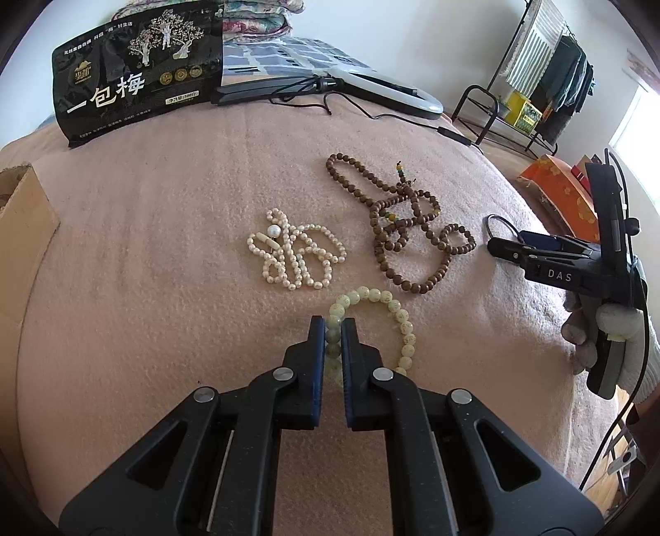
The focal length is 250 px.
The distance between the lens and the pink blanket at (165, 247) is fourteen centimetres.
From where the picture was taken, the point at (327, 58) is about sixty-seven centimetres away.
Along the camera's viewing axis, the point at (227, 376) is eleven centimetres out.
